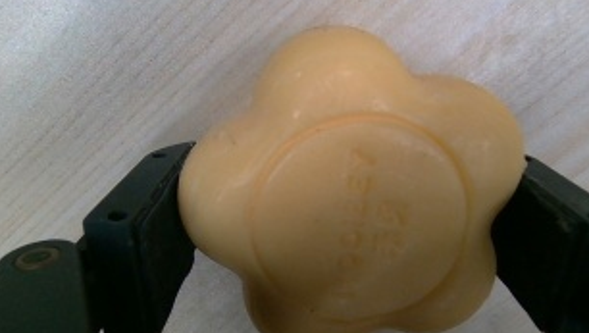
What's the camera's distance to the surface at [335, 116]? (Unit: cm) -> That's 6.8 cm.
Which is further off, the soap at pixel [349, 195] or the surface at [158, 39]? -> The surface at [158, 39] is further.
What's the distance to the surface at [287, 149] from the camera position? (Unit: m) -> About 0.069 m from the camera.
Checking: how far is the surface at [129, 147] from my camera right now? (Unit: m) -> 0.106 m, roughly.
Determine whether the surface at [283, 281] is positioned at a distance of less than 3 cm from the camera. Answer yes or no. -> no
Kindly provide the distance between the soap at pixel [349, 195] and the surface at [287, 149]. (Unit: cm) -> Roughly 1.3 cm.
